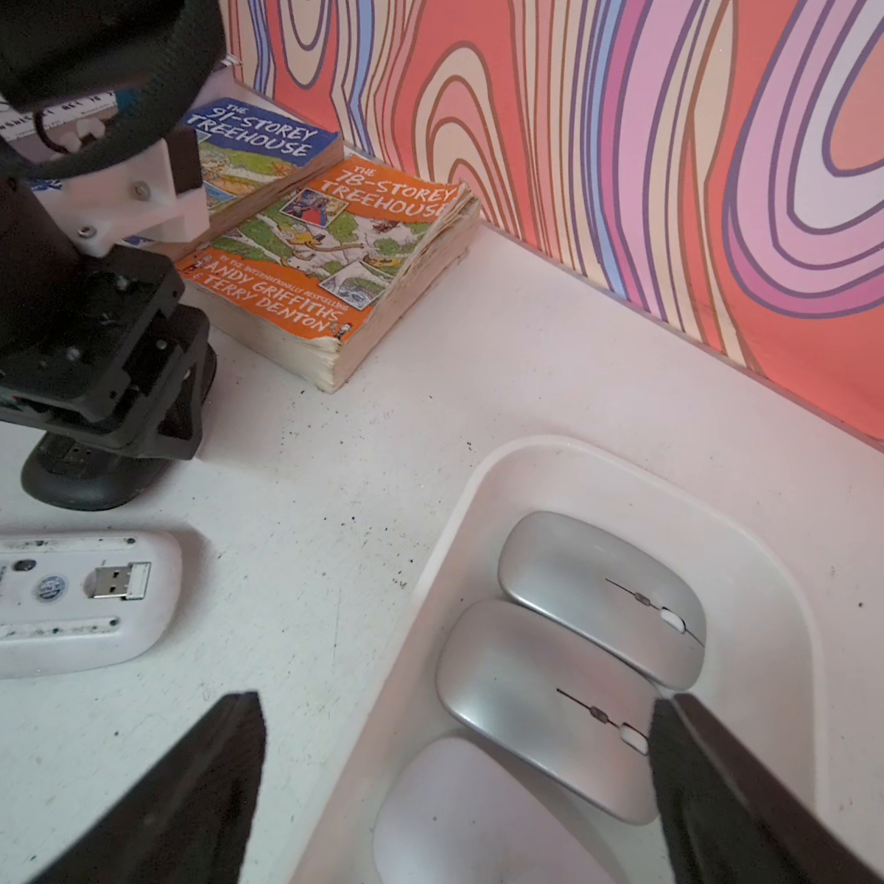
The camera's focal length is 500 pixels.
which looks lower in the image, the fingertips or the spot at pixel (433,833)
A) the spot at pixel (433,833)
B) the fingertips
A)
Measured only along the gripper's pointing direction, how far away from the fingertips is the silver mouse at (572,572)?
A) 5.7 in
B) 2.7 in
A)
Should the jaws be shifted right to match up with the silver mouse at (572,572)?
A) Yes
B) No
A)
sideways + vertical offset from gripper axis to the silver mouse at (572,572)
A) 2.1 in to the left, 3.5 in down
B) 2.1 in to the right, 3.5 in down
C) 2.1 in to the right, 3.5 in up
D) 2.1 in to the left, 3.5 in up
B)
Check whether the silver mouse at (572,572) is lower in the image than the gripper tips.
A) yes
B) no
B)
